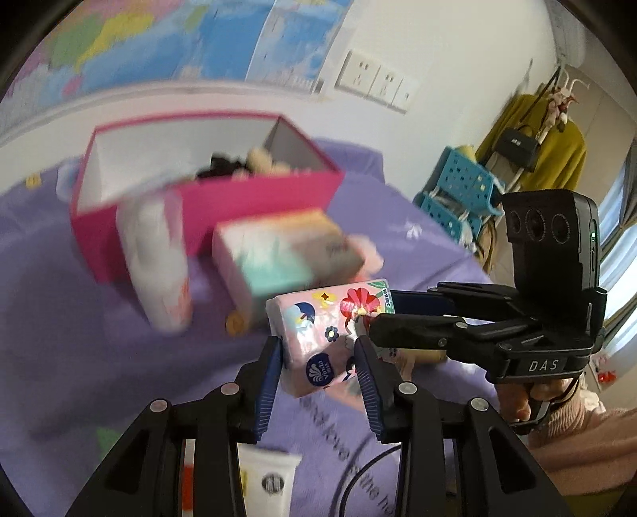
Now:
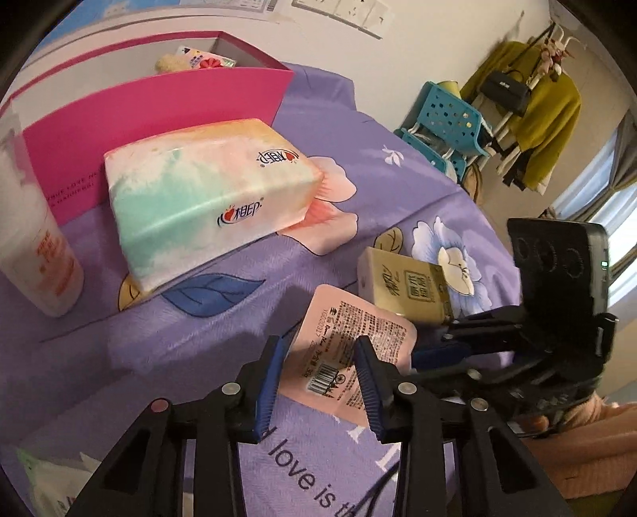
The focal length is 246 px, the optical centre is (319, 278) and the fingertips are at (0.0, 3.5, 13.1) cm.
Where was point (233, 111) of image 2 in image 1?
[301, 203]
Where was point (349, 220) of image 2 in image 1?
[381, 300]
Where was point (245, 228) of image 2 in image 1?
[314, 295]
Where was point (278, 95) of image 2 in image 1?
[332, 191]
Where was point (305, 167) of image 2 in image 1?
[354, 257]
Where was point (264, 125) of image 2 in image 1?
[323, 216]
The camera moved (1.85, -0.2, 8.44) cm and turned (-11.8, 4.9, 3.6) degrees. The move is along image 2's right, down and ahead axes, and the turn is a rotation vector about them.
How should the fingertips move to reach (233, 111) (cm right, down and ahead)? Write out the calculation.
Match in image 1: (301, 203)
Lens distortion: too large to triangulate
Depth by eye ≈ 15.2 cm
Right of the camera ≈ -6.8 cm
Down from the camera ≈ -13.2 cm
Offset = (right, down, depth) − fingertips = (-6.8, -13.2, 15.2) − (0.0, 3.5, 13.1) = (-6.8, -16.7, 2.1) cm
Would closing now pinch that exact spot? no
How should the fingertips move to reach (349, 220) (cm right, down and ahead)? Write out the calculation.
Match in image 1: (381, 300)
Lens distortion: too large to triangulate
Depth by eye ≈ 19.9 cm
Right of the camera ≈ 2.5 cm
Down from the camera ≈ -4.9 cm
Offset = (right, down, depth) − fingertips = (2.5, -4.9, 19.9) − (0.0, 3.5, 13.1) = (2.5, -8.4, 6.8) cm
Would closing now pinch that exact spot? no
